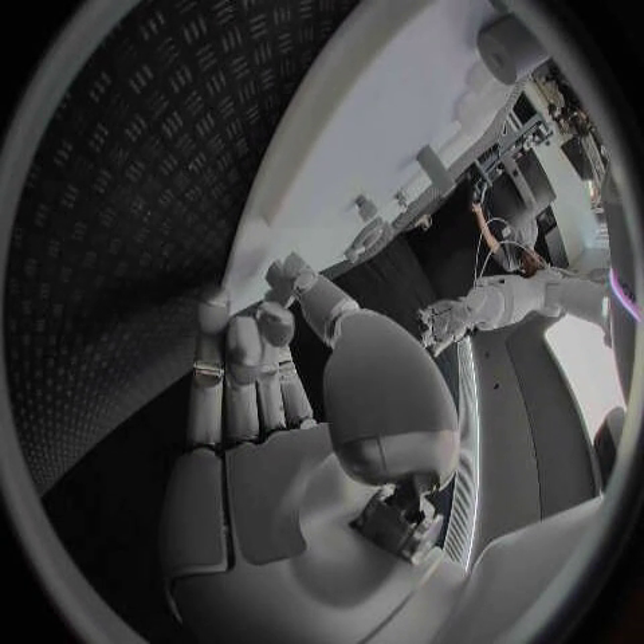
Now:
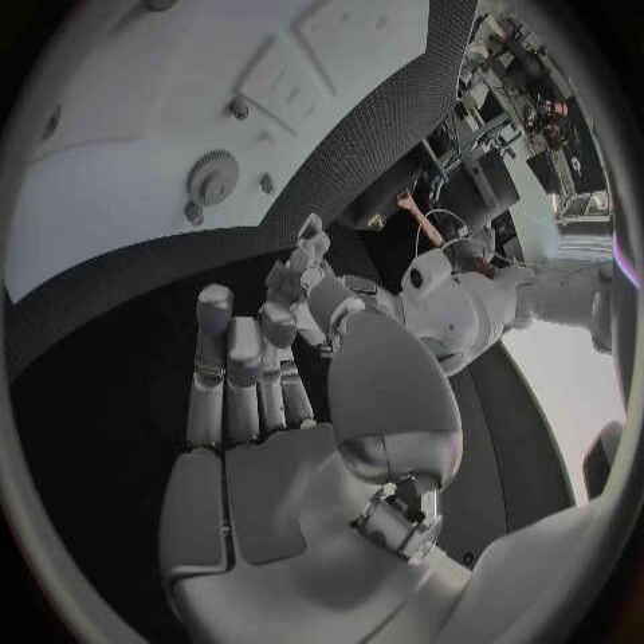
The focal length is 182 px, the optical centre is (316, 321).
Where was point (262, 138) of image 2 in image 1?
[396, 207]
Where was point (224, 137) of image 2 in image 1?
[384, 211]
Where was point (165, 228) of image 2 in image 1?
[327, 265]
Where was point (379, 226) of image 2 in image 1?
[425, 226]
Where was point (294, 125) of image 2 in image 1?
[413, 197]
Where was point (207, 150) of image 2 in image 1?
[373, 220]
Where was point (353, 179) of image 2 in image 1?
[422, 205]
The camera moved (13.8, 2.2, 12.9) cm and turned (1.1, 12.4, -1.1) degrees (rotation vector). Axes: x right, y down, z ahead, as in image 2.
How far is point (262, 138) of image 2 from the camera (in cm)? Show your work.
Match in image 1: (396, 207)
Lens distortion: too large to triangulate
Depth: about 16.3 cm
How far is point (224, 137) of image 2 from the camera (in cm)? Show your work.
Match in image 1: (384, 211)
Lens distortion: too large to triangulate
Depth: about 12.9 cm
